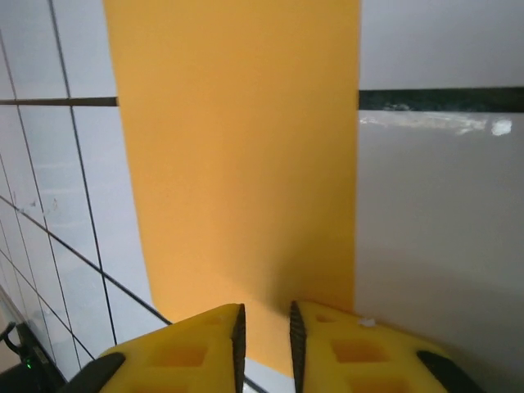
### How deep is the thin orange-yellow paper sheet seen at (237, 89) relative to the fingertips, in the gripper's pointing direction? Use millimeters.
Close to 25 mm.

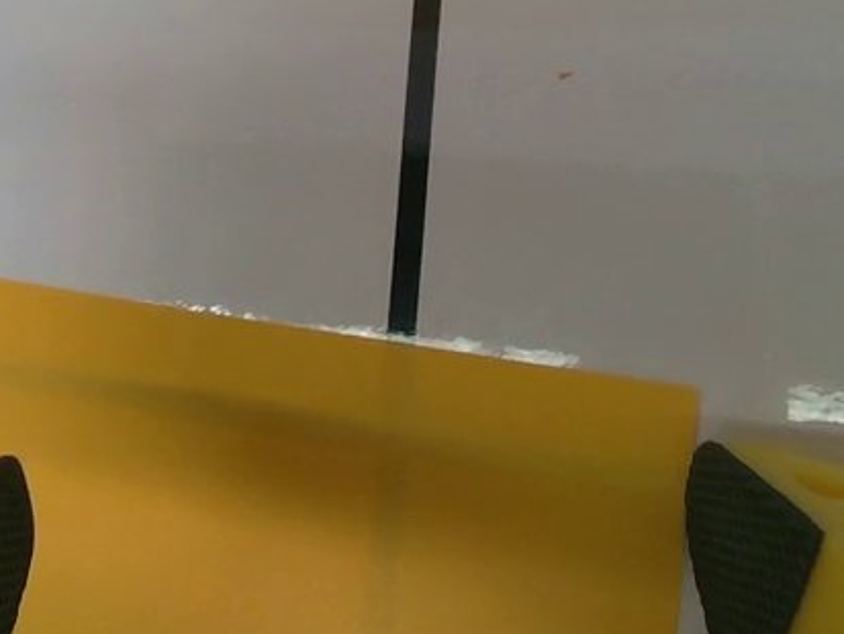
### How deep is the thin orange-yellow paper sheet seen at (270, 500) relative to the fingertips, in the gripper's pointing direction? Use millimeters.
Close to 14 mm.

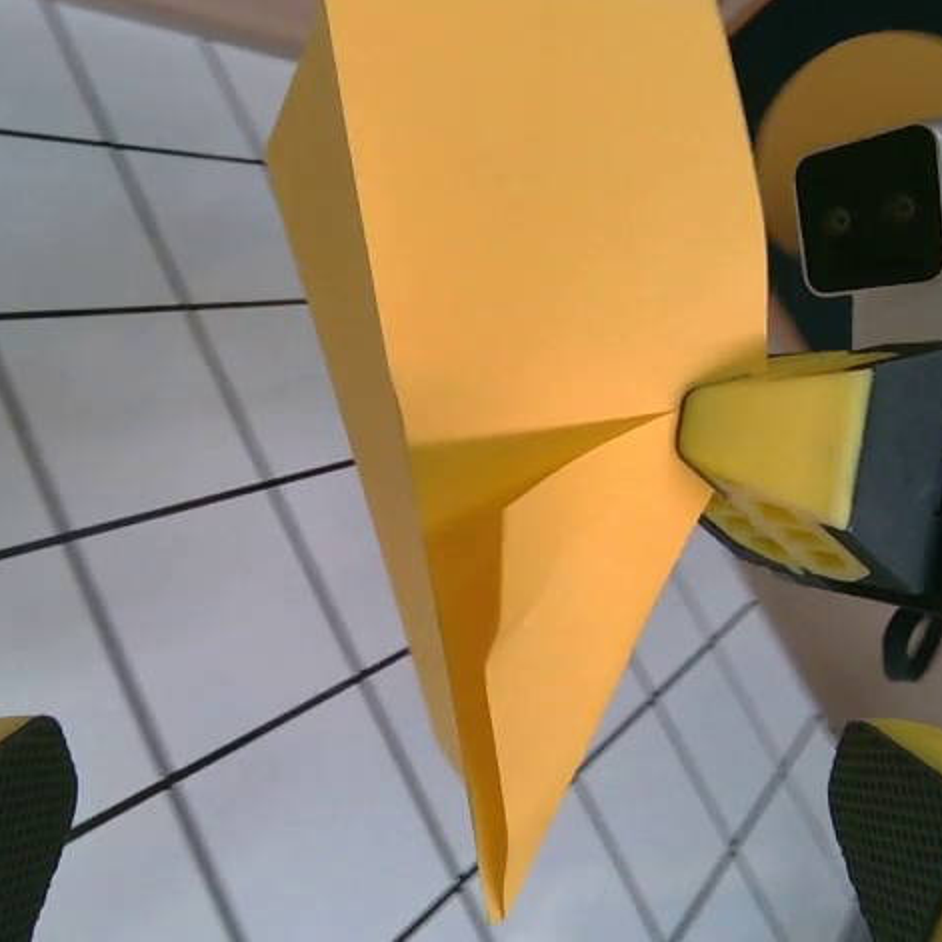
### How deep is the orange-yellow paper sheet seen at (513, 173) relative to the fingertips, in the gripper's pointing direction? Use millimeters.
Close to 99 mm.

